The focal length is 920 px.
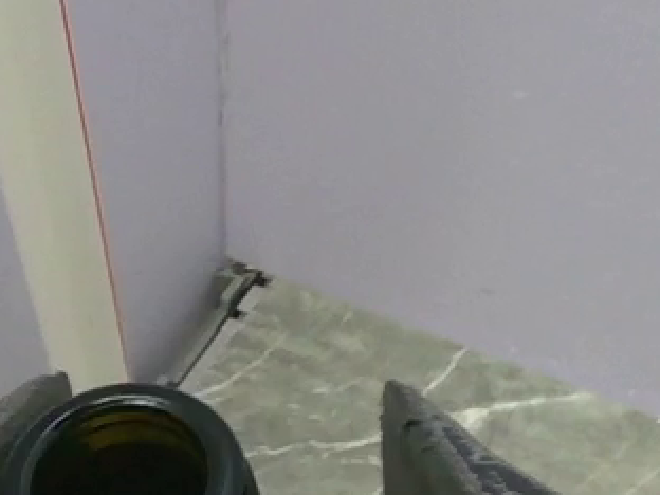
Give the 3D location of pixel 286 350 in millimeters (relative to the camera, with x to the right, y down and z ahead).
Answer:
(-24, 56, 491)

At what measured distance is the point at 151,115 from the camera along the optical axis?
1.392ft

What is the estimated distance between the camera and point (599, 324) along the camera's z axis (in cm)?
46.0

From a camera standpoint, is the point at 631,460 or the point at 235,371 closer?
the point at 631,460

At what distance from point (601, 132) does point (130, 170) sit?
0.210 m

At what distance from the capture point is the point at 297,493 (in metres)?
0.426

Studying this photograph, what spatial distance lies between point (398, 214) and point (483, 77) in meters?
0.093

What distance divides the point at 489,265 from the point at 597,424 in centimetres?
9.6

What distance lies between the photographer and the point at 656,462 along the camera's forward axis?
448mm

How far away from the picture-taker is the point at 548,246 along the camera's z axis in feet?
1.470

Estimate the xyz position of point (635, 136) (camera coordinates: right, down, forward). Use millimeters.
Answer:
(128, -46, 397)

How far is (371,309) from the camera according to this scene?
517mm

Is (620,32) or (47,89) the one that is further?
(620,32)

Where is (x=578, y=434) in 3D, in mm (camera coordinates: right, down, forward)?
(123, 93, 459)

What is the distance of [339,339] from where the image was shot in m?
0.498

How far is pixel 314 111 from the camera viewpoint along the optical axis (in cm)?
46.2

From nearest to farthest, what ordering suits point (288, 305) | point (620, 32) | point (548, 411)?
point (620, 32) → point (548, 411) → point (288, 305)

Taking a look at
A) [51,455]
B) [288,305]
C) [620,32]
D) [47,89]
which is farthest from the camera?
[288,305]

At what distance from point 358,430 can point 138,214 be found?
15.2cm

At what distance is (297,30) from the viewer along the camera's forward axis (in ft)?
1.442

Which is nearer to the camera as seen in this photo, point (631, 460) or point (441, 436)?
point (441, 436)

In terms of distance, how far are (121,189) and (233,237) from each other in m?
0.128

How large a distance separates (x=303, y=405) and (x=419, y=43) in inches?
7.31
